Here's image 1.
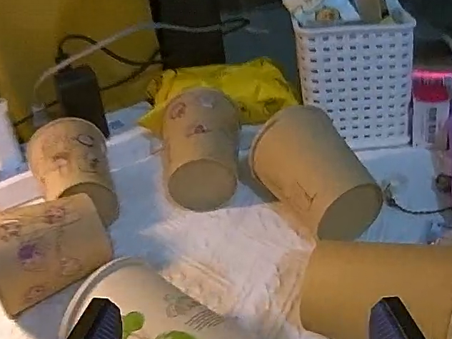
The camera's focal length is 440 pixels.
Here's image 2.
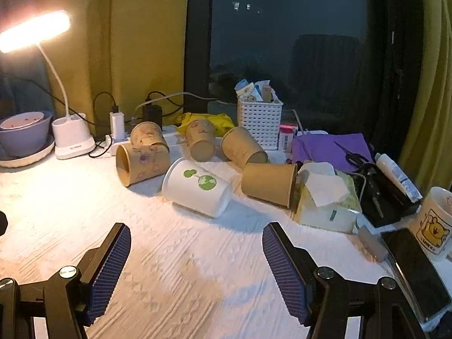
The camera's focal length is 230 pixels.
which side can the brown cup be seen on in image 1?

Right

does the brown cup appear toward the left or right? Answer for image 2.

Left

